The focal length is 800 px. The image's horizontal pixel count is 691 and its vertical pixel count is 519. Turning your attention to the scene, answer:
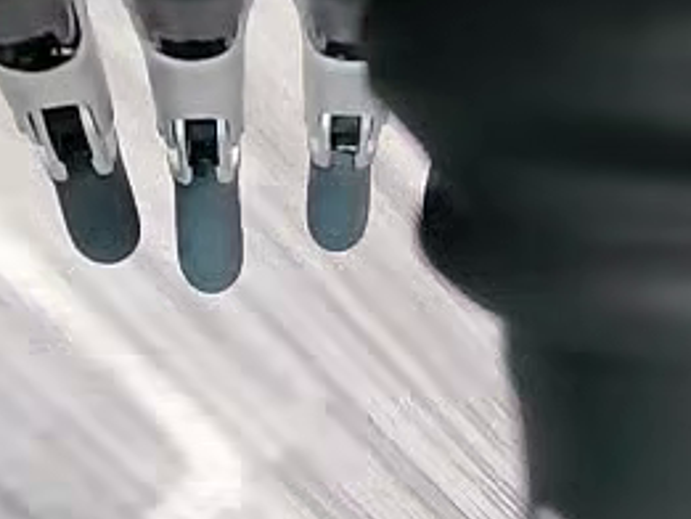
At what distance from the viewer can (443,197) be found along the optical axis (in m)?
0.066

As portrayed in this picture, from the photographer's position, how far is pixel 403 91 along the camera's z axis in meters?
0.061

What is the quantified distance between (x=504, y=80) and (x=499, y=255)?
0.013m

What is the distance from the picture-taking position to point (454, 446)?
0.676 meters

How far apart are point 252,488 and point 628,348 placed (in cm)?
55.8

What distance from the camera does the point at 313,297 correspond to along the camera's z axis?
648mm

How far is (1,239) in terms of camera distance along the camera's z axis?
55.1cm

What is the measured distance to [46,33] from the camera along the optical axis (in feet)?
0.365

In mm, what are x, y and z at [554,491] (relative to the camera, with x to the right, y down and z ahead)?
(18, 20, 70)

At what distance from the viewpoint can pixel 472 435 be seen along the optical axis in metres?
0.688

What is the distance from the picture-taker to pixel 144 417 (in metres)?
0.563

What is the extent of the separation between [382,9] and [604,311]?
0.086 feet

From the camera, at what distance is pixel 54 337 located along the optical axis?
1.803ft

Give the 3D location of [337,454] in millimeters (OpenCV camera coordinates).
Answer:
(-6, 155, 623)

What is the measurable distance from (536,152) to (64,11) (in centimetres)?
7.5

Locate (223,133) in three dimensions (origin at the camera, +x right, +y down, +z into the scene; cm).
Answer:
(-2.2, -2.2, 14.3)
